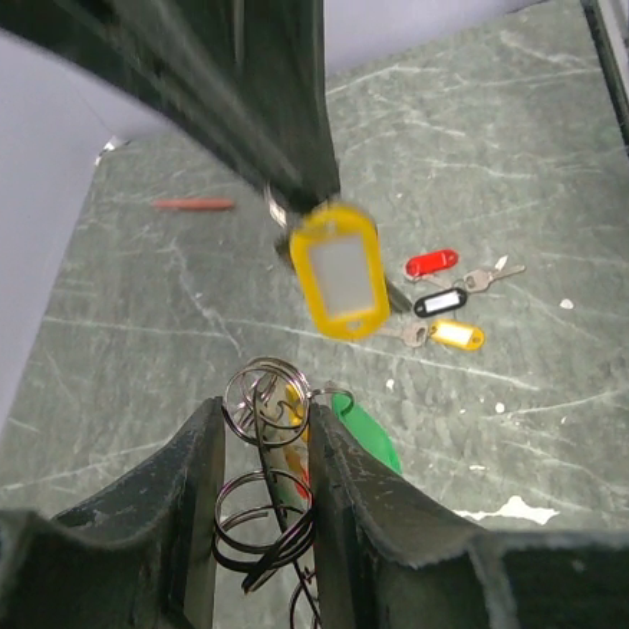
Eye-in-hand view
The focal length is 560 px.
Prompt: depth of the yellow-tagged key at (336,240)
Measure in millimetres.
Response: Approximately 137 millimetres.

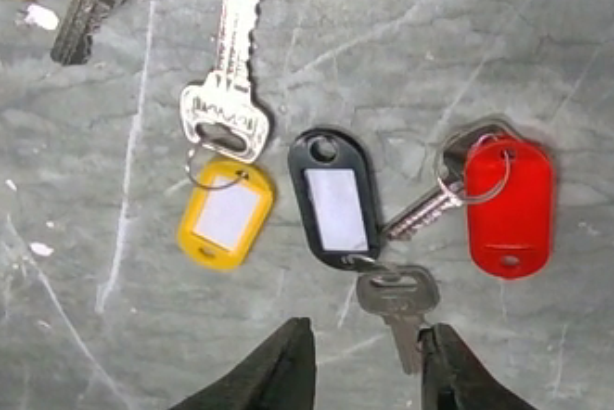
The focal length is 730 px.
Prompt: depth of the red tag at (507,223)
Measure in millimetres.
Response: Approximately 196 millimetres.

